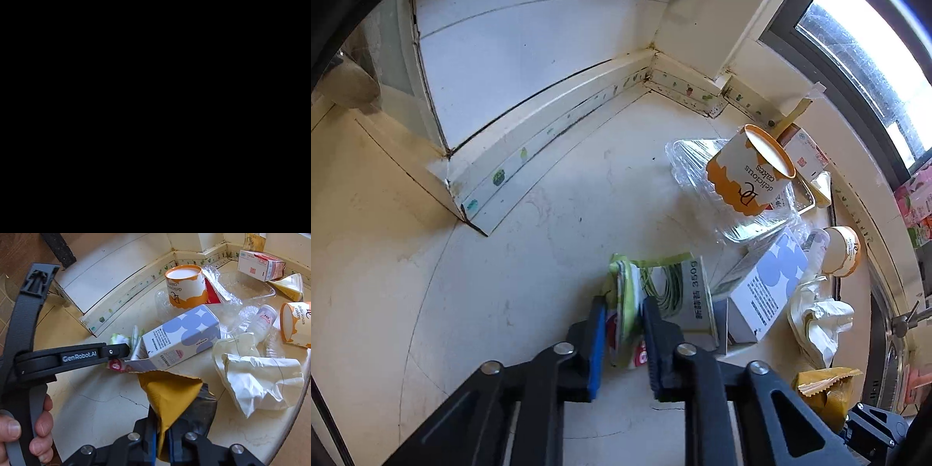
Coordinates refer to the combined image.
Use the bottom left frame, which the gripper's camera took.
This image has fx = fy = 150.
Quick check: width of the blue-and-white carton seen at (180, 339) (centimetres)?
4.7cm.
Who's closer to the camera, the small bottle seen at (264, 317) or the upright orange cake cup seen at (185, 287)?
The small bottle.
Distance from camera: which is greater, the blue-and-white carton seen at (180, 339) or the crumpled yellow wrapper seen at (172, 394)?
The blue-and-white carton.
